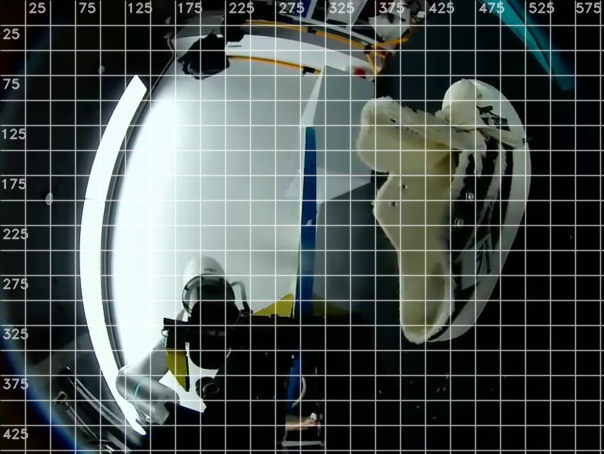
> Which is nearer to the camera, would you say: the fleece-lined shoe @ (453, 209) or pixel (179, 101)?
fleece-lined shoe @ (453, 209)
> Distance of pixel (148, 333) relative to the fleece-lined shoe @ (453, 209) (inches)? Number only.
89
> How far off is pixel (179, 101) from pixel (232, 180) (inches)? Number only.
42
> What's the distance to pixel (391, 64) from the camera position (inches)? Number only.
12
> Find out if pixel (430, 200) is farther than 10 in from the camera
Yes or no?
No
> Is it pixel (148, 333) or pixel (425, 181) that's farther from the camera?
pixel (148, 333)
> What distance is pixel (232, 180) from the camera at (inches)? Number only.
59
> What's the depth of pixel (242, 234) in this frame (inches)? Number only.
60
